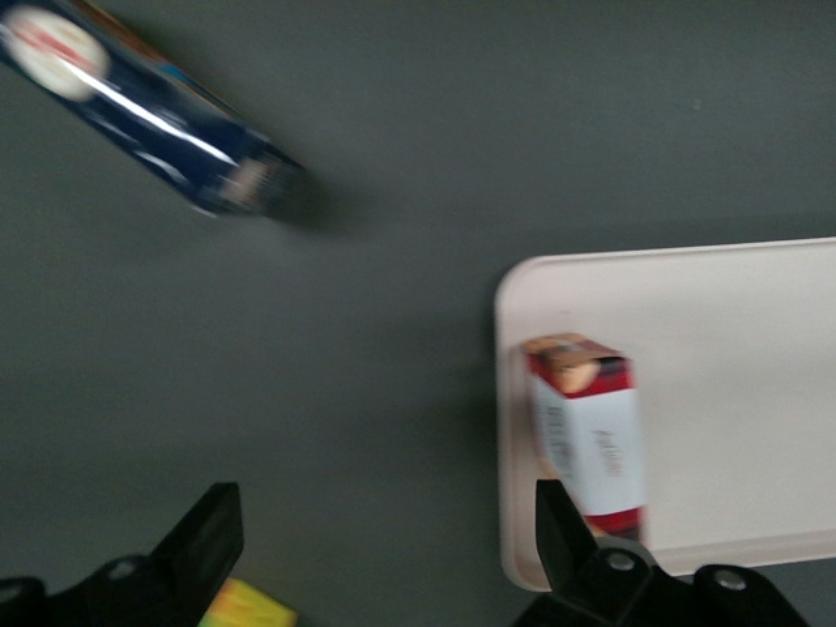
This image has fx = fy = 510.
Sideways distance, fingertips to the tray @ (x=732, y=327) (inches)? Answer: 10 in right
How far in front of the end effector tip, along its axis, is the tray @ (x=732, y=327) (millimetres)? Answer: 213 mm
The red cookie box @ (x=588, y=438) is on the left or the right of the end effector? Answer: Right
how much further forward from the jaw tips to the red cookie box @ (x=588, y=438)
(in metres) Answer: 0.11 m
